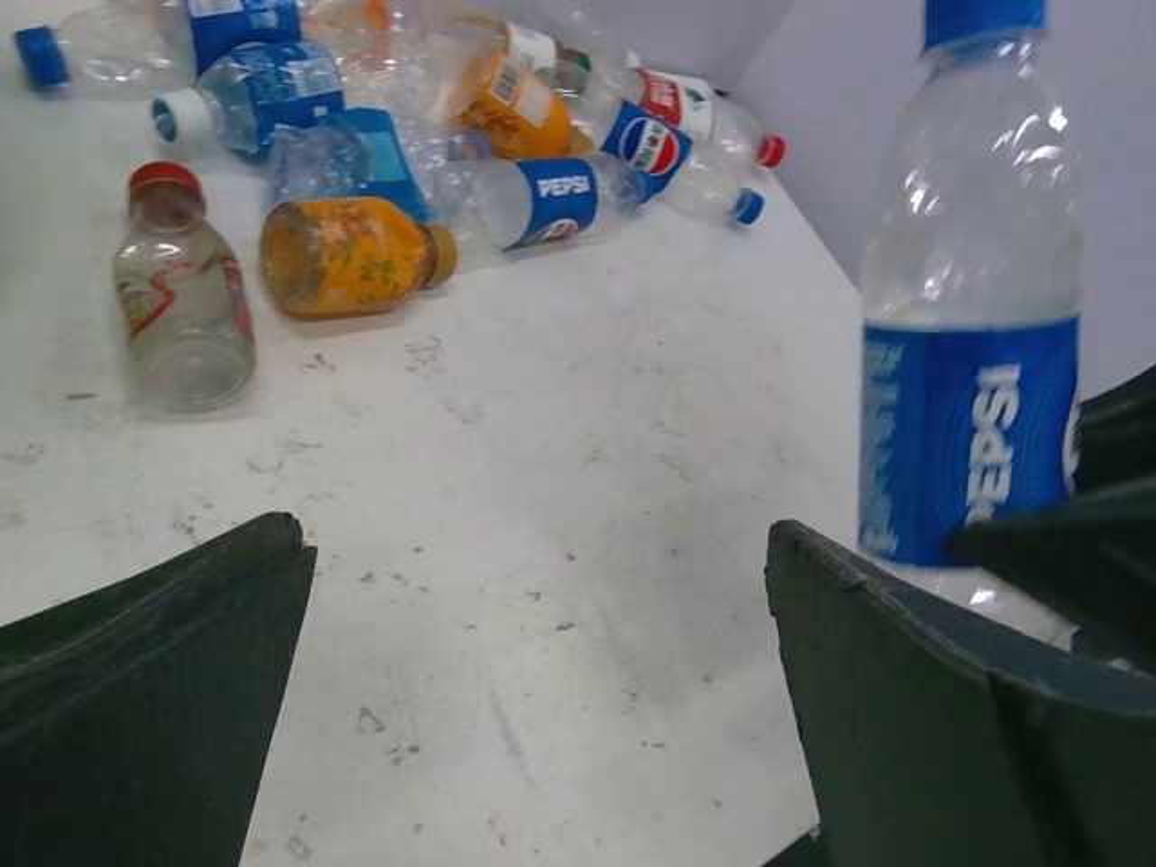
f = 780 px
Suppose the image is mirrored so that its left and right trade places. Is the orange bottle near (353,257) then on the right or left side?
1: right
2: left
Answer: 1: right
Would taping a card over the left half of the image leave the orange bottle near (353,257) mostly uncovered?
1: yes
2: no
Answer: 2: no
